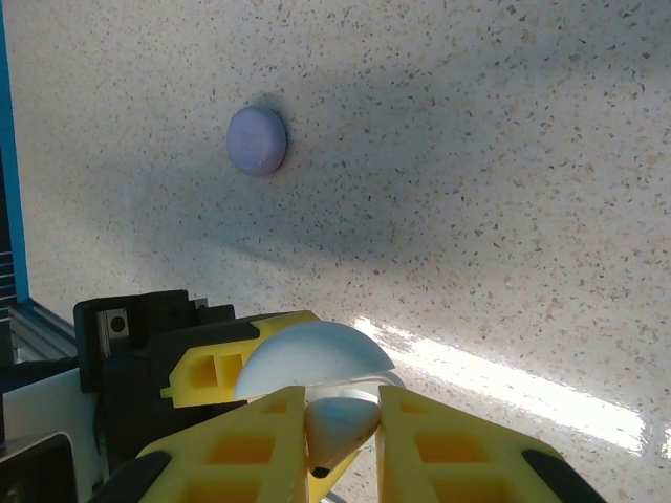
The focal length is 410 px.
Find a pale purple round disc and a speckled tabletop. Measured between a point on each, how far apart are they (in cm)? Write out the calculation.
Pale purple round disc: at (257, 140), depth ≈ 28.3 cm
Speckled tabletop: at (503, 157), depth ≈ 21.6 cm
Offset across the image ≈ 14.6 cm
Depth offset = 28.3 − 21.6 = 6.7 cm
Total distance = √(offset across the image² + depth offset²) = √(14.6² + 6.7²) = 16.1 cm
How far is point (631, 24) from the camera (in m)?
0.179
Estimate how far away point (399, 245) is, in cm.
25.8
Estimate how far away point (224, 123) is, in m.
0.325
